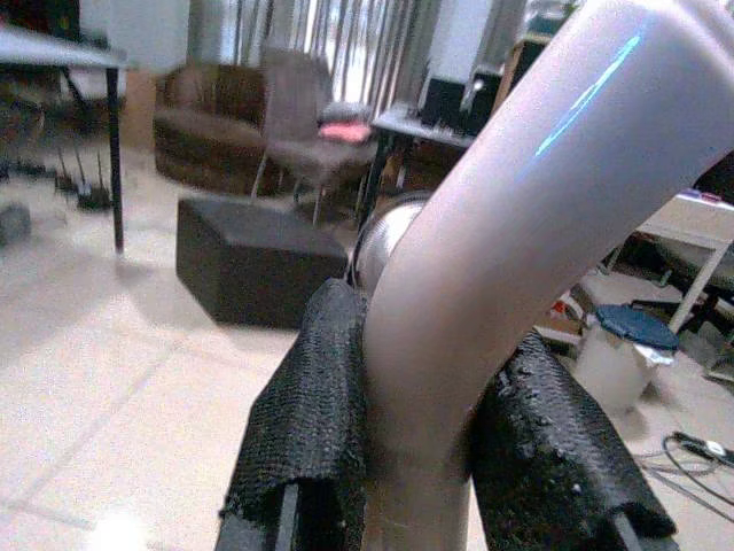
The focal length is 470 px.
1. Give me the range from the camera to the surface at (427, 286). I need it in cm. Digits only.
6.3
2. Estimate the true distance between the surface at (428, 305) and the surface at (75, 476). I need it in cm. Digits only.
103.7
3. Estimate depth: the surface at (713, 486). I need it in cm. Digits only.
116.9
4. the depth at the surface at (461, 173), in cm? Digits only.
6.7
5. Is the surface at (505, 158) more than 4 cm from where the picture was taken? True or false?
True.
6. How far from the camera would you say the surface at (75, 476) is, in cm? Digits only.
85.6
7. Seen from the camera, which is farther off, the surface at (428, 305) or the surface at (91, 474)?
surface at (91, 474)
